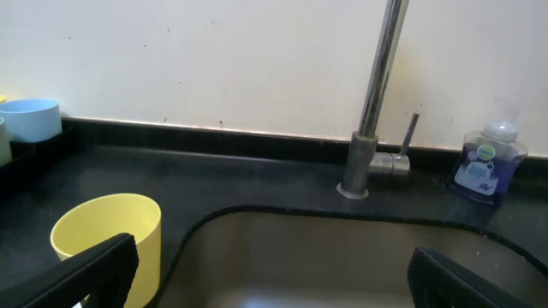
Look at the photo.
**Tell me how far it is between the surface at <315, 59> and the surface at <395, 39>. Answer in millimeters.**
It's about 133 millimeters.

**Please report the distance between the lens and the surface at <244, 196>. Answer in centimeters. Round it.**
About 39 centimeters.

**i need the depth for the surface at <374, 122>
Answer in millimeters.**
Somewhere near 369 millimeters.

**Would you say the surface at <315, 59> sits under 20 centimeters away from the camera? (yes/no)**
no

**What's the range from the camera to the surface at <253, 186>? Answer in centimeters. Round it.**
Estimated at 41 centimeters.

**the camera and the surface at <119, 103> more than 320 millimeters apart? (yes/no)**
yes

